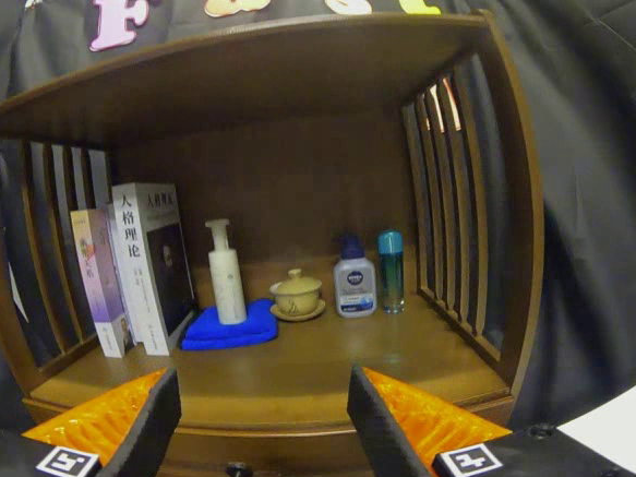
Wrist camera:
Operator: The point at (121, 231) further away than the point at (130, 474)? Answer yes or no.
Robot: yes
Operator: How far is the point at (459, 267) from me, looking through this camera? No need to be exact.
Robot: 422 millimetres
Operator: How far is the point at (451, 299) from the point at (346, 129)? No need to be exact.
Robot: 359 millimetres
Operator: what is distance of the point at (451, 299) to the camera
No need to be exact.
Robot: 470 millimetres
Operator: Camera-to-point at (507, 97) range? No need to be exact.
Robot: 255 millimetres
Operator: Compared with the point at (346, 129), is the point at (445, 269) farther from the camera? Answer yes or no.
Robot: no
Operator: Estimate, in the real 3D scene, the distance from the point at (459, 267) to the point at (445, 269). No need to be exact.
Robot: 44 millimetres
